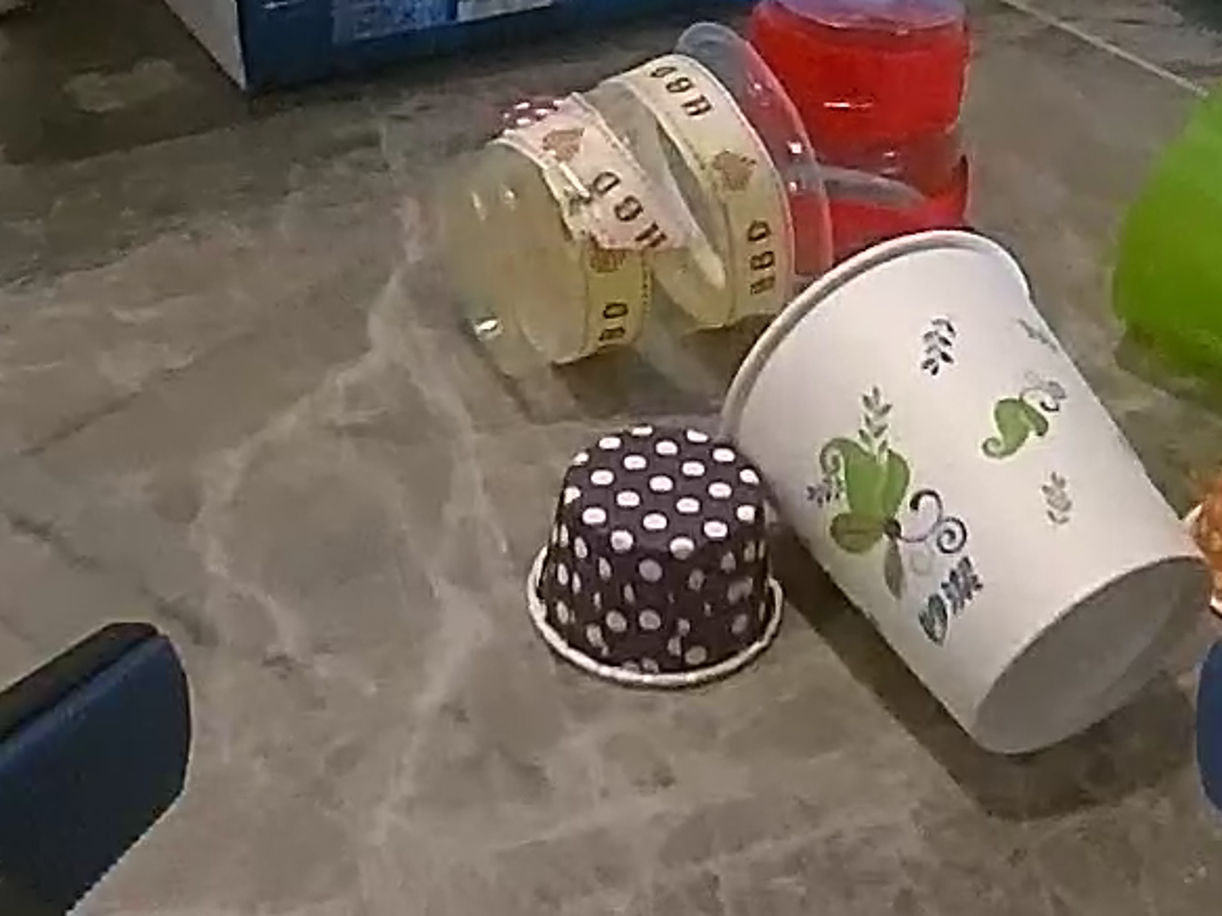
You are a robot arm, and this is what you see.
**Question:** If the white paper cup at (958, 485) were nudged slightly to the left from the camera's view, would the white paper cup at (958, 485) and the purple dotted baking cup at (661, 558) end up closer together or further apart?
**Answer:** closer together

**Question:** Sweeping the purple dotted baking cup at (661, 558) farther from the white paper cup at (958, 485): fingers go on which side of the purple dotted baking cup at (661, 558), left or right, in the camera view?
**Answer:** right

